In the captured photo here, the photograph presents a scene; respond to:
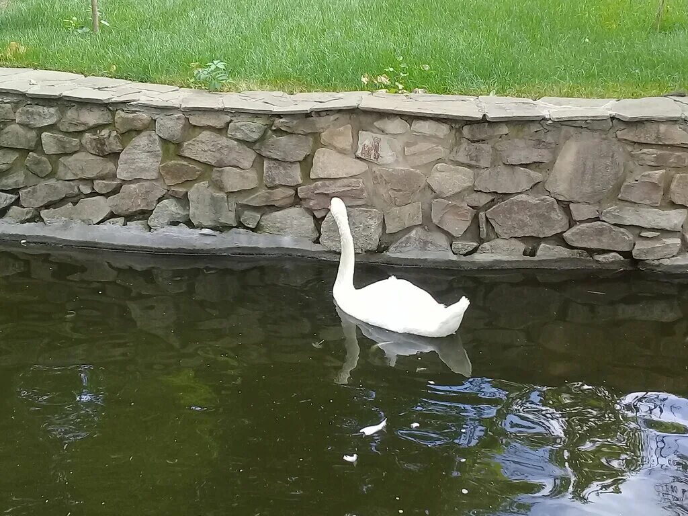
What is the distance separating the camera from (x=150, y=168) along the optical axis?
482cm

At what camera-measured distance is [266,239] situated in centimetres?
481

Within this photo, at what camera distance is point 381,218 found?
186 inches

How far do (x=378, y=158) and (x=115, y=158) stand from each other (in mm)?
1706

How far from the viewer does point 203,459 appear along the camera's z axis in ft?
9.43

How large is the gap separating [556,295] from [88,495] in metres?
2.73

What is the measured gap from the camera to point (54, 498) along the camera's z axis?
105 inches

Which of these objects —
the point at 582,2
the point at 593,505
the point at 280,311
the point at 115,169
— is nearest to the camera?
the point at 593,505

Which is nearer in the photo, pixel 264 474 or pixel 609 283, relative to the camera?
pixel 264 474

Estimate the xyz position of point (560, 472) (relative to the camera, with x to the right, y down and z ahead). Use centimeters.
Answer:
(81, 80, 281)

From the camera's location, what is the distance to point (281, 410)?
3.18 metres

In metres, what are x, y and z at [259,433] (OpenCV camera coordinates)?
(-0.34, 0.71, 3.04)

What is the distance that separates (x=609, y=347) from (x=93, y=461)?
2.46 m

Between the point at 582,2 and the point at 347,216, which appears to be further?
the point at 582,2

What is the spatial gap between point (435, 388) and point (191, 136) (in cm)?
234

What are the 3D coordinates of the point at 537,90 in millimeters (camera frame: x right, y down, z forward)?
(1257, -1087, 4879)

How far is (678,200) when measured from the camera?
4527 mm

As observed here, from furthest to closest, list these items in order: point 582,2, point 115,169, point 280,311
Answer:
1. point 582,2
2. point 115,169
3. point 280,311

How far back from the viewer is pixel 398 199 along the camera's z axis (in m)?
4.70

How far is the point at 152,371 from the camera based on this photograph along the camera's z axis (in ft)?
11.4

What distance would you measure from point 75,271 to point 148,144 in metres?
0.92

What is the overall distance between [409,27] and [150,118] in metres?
2.43

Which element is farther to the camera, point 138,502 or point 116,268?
point 116,268
